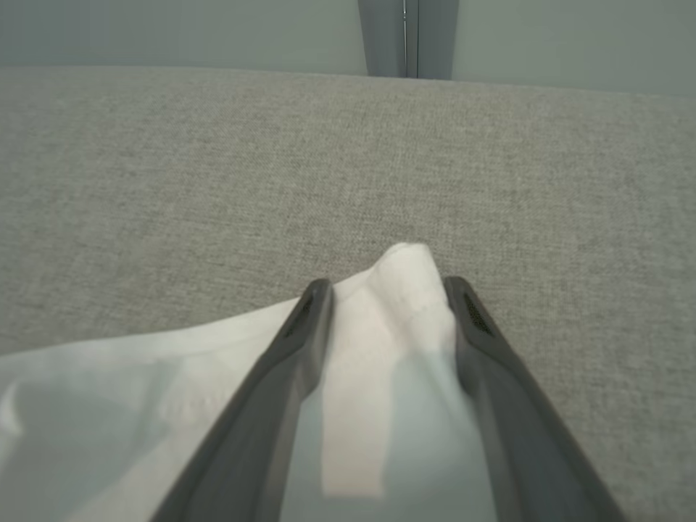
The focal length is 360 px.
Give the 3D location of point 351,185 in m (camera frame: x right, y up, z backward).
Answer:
(0.001, 0.027, -0.129)

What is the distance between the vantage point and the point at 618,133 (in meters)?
0.130

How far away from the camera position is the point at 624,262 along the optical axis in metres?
0.105

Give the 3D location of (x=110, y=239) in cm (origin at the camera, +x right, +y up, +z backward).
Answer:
(-8.2, 0.7, -12.9)

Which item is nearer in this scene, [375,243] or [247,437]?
[247,437]

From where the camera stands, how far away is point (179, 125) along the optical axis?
0.154 m

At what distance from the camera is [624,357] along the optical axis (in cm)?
9.4

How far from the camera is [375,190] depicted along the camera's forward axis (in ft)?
0.417

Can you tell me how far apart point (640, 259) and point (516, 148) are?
0.187ft

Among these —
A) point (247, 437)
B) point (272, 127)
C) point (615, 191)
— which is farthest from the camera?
point (272, 127)

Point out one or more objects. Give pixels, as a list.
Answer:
- white sleeve (128, 362)

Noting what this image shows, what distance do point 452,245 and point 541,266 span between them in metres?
0.028

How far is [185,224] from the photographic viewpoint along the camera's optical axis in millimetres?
128

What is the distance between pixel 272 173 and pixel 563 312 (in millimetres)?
109

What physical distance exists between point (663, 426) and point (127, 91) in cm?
23.7

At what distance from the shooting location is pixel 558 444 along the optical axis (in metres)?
0.060

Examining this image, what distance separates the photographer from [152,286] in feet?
0.390

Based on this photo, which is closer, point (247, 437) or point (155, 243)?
point (247, 437)
